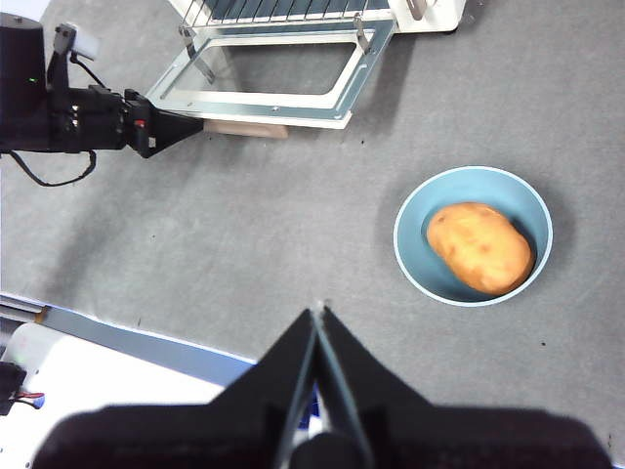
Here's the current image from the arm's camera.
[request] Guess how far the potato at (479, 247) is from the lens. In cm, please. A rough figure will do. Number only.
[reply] 34
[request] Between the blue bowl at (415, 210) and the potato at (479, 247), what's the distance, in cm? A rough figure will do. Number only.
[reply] 7
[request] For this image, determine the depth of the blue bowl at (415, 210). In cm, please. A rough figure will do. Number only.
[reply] 40
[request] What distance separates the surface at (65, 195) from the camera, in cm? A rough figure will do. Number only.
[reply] 65
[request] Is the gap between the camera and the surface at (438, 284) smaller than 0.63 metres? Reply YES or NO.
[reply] YES
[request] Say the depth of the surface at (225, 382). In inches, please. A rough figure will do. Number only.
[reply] 18
